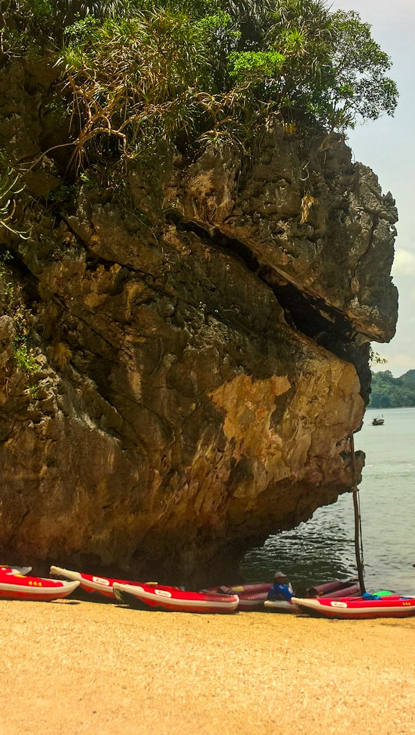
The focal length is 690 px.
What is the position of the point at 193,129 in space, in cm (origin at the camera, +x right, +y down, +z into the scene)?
(-32, -545, 1550)

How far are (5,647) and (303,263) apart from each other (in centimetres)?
1011

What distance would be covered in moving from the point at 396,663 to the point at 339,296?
342 inches

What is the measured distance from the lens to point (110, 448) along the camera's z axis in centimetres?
1356

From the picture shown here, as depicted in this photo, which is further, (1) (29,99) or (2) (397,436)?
(2) (397,436)

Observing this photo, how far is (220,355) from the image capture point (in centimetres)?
1511

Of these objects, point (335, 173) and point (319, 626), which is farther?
point (335, 173)

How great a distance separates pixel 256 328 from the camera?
16.4 metres

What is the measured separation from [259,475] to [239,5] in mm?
11855

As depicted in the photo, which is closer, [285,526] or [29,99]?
[29,99]

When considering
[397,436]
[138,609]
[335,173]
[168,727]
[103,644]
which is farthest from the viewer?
[397,436]

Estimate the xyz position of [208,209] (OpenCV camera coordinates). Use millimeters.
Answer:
(29, -3557, 15337)

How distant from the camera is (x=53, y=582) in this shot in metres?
12.2

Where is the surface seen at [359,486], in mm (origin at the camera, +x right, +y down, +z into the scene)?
(8156, 6332, 36855)

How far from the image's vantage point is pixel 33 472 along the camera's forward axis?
12.8 metres

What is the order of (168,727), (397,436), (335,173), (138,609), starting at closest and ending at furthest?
(168,727), (138,609), (335,173), (397,436)

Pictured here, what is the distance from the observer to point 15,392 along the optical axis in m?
12.8

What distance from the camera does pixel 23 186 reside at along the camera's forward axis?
550 inches

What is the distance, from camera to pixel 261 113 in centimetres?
1601

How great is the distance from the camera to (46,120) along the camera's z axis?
48.6 feet

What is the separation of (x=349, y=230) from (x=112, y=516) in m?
8.83

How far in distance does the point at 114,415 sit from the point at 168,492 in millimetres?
2103

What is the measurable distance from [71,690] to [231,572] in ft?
31.6
